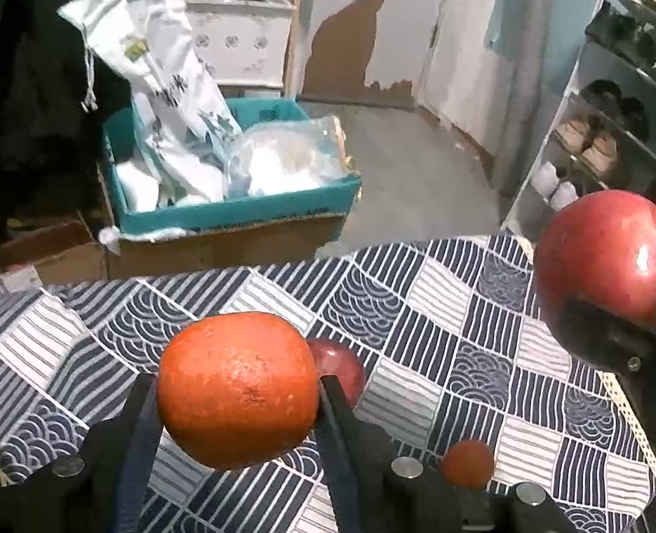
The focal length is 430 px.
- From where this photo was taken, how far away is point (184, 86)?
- 588 millimeters
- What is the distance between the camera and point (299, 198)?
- 594 millimeters
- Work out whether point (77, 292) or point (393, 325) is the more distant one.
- point (393, 325)
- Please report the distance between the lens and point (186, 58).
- 584 millimeters
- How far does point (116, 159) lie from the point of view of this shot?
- 603 millimeters
